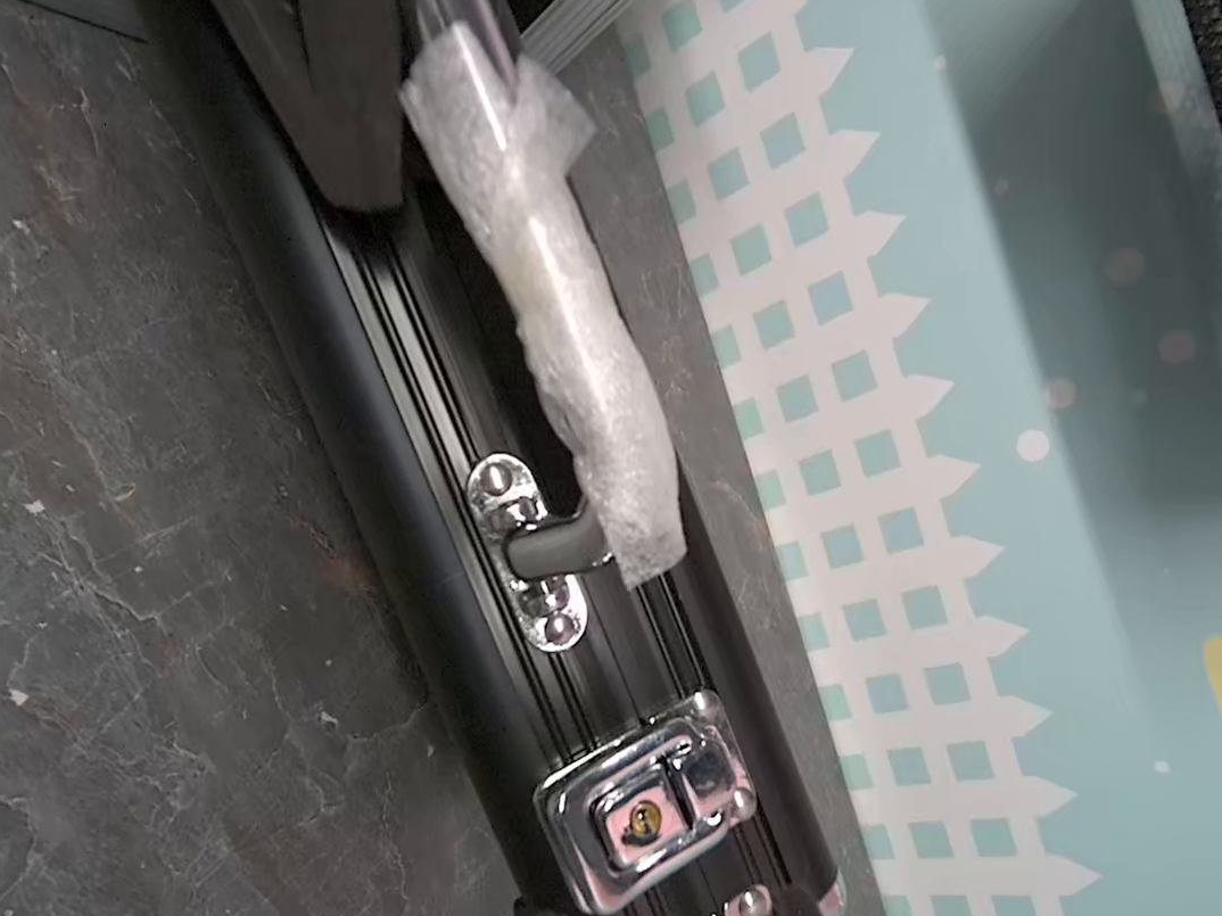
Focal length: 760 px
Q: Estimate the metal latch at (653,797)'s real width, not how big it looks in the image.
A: 2.5 cm
